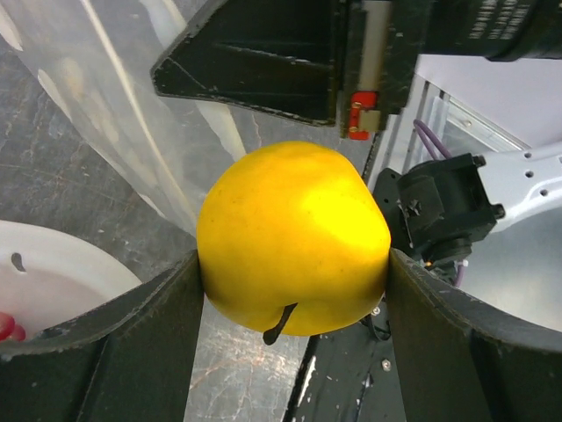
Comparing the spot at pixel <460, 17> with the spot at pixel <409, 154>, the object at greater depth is the spot at pixel <409, 154>.
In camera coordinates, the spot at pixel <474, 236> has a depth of 324mm.
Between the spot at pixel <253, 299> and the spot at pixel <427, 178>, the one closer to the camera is the spot at pixel <253, 299>.
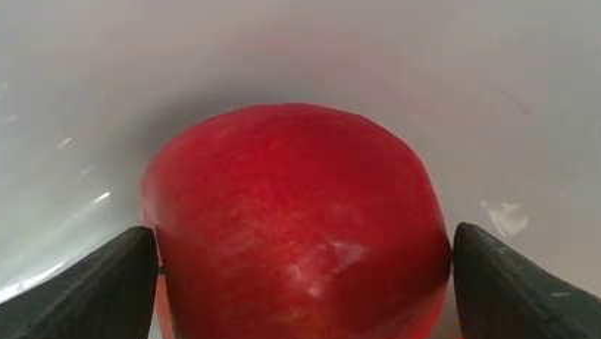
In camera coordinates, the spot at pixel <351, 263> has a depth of 124mm.
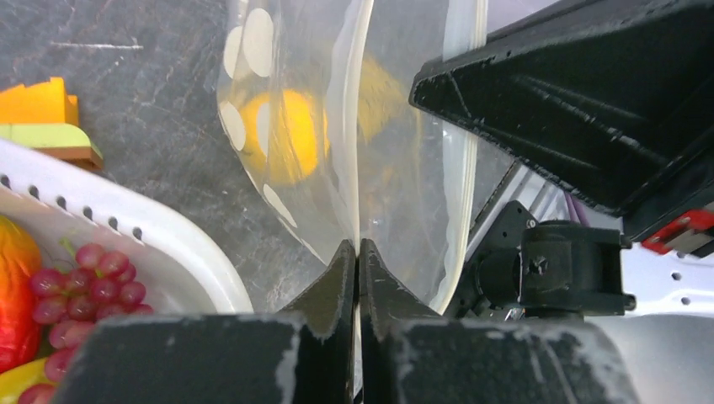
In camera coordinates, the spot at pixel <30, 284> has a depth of 237mm.
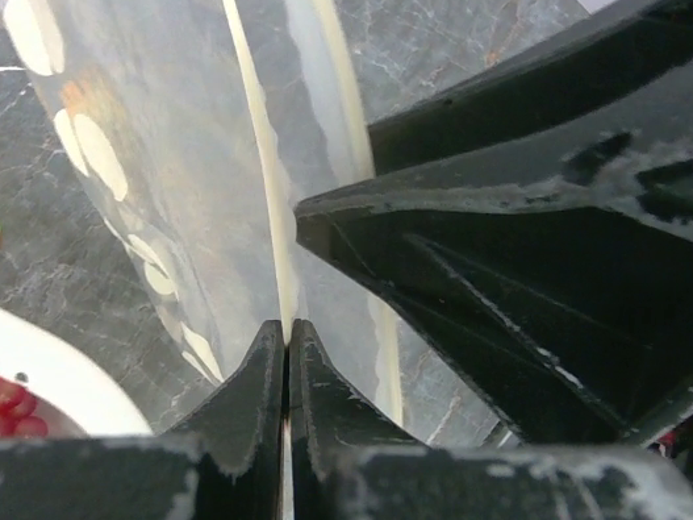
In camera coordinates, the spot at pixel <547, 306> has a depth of 103mm.
